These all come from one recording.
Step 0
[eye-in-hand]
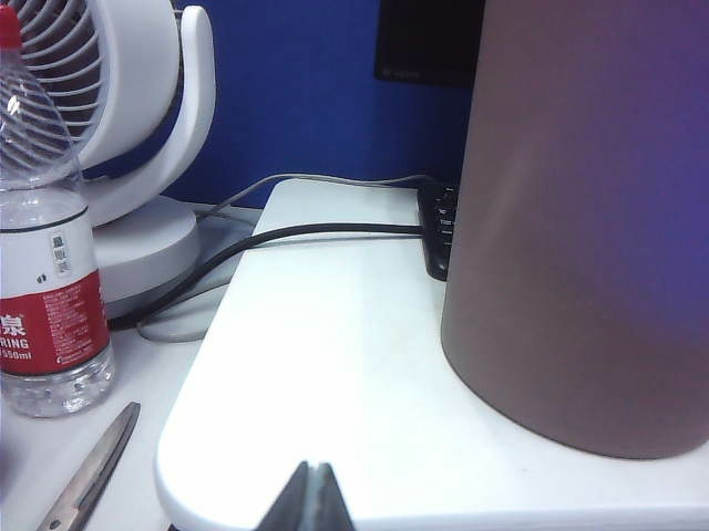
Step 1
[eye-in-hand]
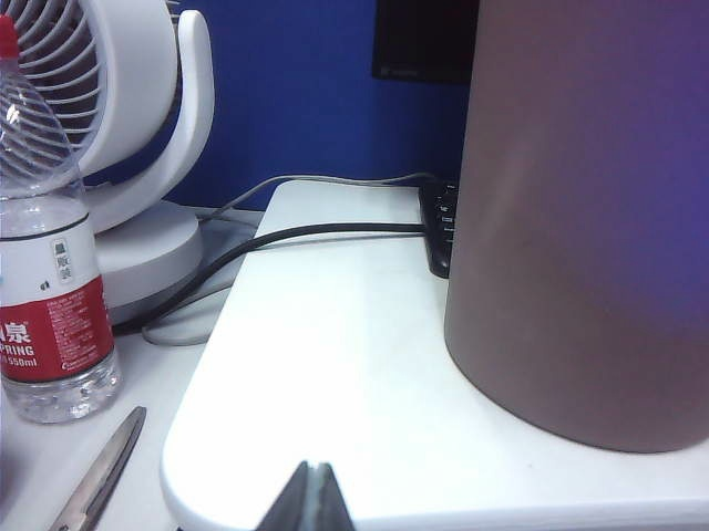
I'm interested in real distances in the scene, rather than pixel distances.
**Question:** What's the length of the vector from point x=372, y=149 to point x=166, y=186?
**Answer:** About 27.4 cm.

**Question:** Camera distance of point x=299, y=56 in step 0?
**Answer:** About 57.5 cm.

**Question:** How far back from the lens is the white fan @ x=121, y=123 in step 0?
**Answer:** About 35.1 cm.

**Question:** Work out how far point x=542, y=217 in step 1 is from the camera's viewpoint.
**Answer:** About 21.8 cm.

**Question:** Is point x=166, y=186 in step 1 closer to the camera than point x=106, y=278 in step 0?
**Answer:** No.

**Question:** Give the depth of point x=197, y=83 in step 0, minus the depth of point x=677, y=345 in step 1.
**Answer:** 19.6 cm.

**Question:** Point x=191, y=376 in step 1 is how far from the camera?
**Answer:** About 36.3 cm.

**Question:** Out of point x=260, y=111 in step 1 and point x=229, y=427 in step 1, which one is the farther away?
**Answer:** Point x=260, y=111 in step 1.

